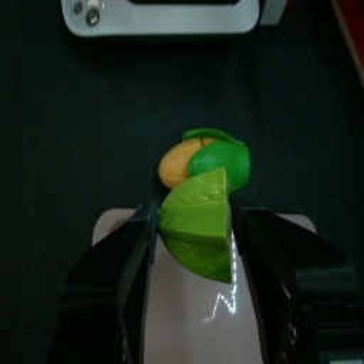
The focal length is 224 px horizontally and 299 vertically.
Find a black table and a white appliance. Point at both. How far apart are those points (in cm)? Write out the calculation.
Black table: at (85, 128), depth ≈ 20.0 cm
White appliance: at (164, 13), depth ≈ 18.5 cm
Difference in the image plane ≈ 10.0 cm
Depth difference = 20.0 − 18.5 = 1.5 cm
Straight-line distance = √(difference in the image plane² + depth difference²) = √(10.0² + 1.5²) = 10.1 cm
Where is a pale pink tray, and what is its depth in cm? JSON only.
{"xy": [215, 320], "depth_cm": 19.6}
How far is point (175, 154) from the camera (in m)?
0.18
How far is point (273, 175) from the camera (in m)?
0.22
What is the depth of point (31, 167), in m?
0.19
